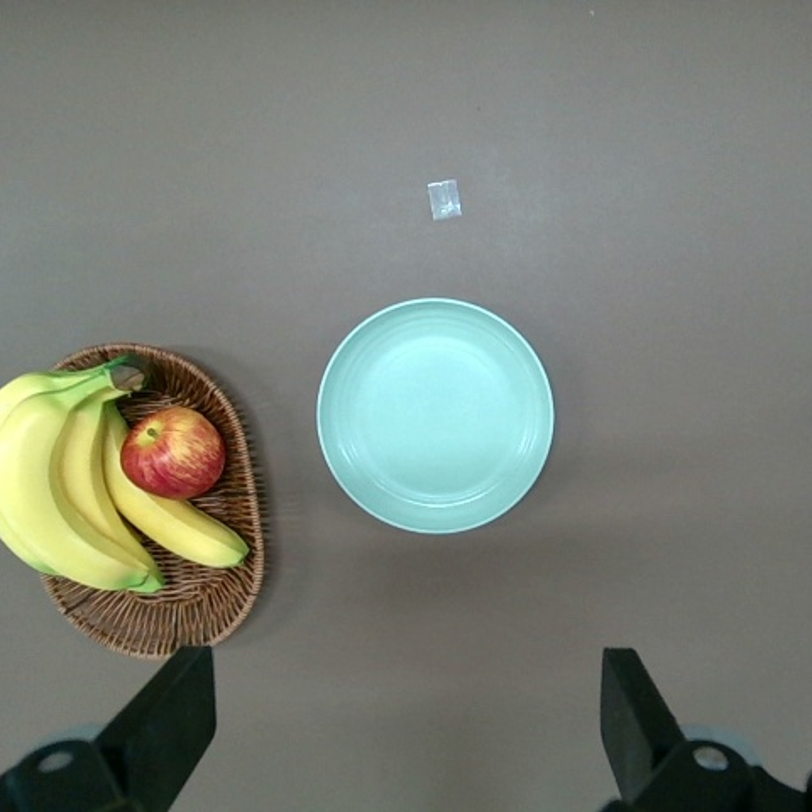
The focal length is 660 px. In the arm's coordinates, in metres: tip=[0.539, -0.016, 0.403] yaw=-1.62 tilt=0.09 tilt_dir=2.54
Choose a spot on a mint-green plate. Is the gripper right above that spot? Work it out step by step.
Mint-green plate: at (437, 415)
Going straight down, the gripper lands at: (463, 406)
Gap right in the picture ~ -0.024 m
Gap up in the picture ~ -0.007 m
Picture right, in the arm's axes = (cos(yaw), sin(yaw)) = (cos(-1.62), sin(-1.62)) = (-0.049, -0.999)
Picture up, in the arm's axes = (-sin(yaw), cos(yaw)) = (0.999, -0.049)
Move = gap right * picture right + gap up * picture up = -0.024 * (-0.049, -0.999) + (-0.007) * (0.999, -0.049) = (-0.006, 0.024) m
New position = tip + move = (0.539, -0.016) + (-0.006, 0.024) = (0.533, 0.008) m
Distance to move = sqrt((-0.006)**2 + 0.024**2) = 0.025 m
Lined up (within 0.02 m)? 0.025 >= 0.02, so no
